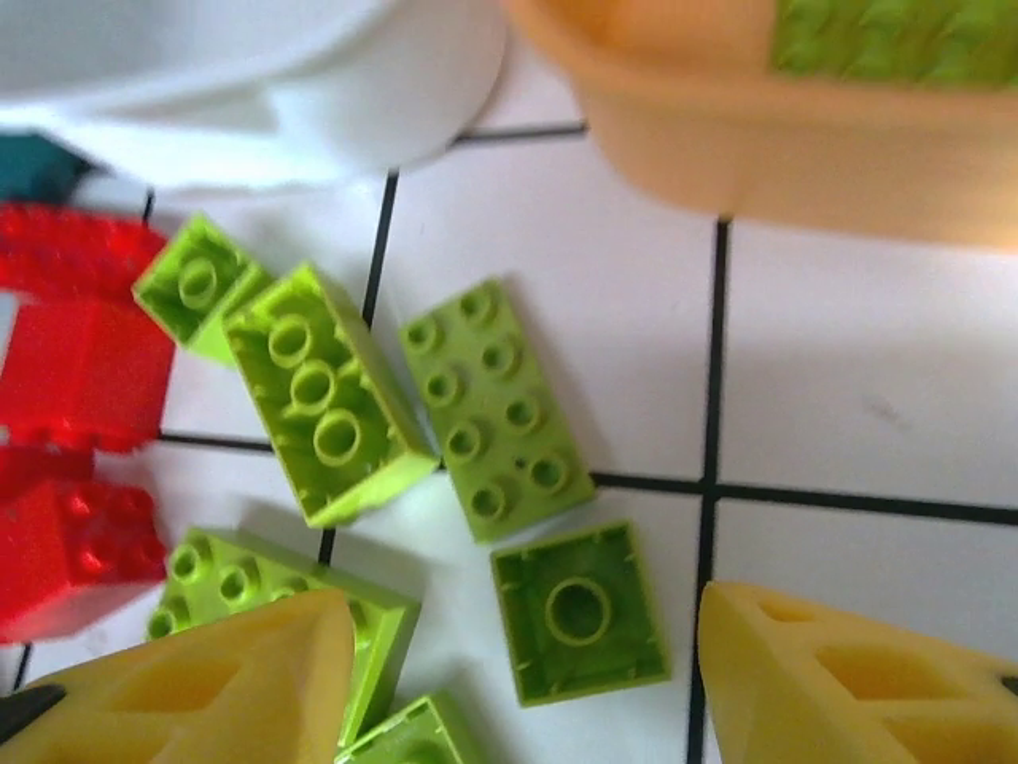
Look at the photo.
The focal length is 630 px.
gripper opening for the lime-green brick @ (x=338, y=414) - 3.4 centimetres
gripper opening for the small square green brick @ (x=575, y=592) - 3.2 centimetres
spatial distance the lime-green brick @ (x=338, y=414) to the small square green brick @ (x=575, y=592) - 7.2 centimetres
the lime-green brick @ (x=338, y=414) long side - 6.6 centimetres
lens-to-small square green brick @ (x=575, y=592) distance - 13.9 centimetres
the lime-green brick @ (x=338, y=414) camera distance - 15.7 centimetres
